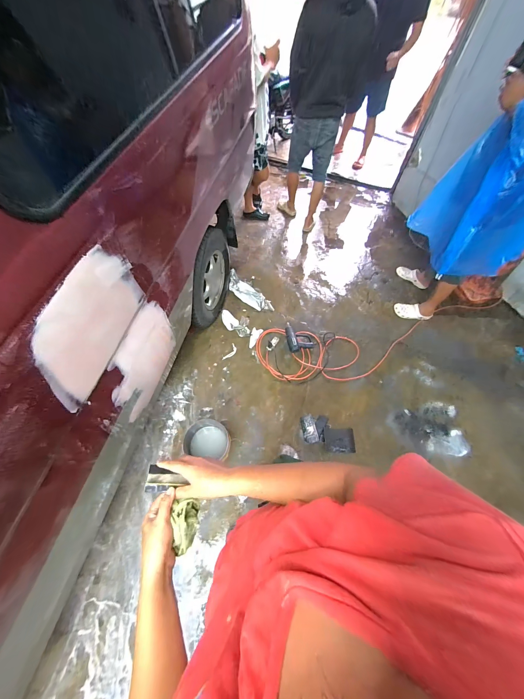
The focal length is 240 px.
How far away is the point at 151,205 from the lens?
2.541ft

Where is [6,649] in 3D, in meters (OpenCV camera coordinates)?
(-0.693, 0.813, 0.663)

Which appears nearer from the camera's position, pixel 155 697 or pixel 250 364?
pixel 155 697

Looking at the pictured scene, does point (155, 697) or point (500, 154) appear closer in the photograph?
point (155, 697)

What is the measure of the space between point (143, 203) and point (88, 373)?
1.708ft

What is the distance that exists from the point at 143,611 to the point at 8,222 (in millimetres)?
690

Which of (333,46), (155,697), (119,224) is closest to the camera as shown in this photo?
(155,697)

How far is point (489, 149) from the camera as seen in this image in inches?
47.52

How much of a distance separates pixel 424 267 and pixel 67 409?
2.440m

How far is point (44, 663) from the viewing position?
1.013 m

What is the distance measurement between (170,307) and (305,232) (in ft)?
6.319

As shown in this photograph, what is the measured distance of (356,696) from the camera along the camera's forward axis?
0.488 feet

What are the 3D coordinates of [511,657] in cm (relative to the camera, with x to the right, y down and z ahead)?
(13.6, 16.8, 13.4)

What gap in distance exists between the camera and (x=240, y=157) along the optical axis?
1655 mm

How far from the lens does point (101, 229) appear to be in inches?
24.08

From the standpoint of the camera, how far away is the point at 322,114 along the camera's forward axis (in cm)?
174.4

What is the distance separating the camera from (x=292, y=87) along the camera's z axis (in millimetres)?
1733

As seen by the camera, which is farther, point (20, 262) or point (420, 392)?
point (420, 392)

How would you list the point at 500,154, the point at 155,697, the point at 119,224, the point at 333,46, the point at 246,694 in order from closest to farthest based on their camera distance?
the point at 246,694
the point at 155,697
the point at 119,224
the point at 500,154
the point at 333,46

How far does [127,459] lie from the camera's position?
41.75 inches

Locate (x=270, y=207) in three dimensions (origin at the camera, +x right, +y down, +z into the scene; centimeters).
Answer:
(8.8, -150.1, 259.4)

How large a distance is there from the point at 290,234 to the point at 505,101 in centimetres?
171.2

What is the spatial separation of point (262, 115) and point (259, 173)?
35.1 centimetres
